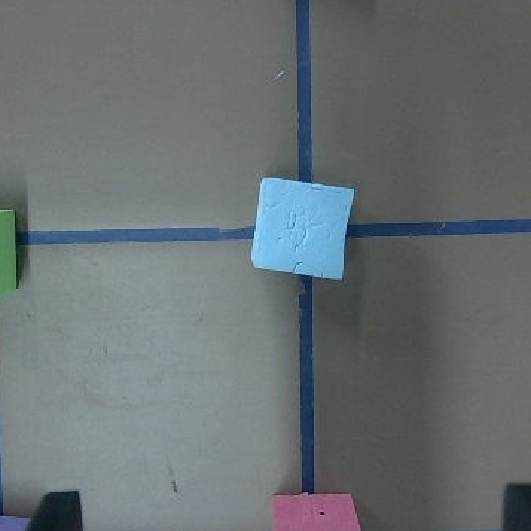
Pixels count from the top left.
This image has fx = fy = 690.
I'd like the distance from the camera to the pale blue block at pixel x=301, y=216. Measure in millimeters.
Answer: 449 mm
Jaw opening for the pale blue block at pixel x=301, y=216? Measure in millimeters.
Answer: 58 mm
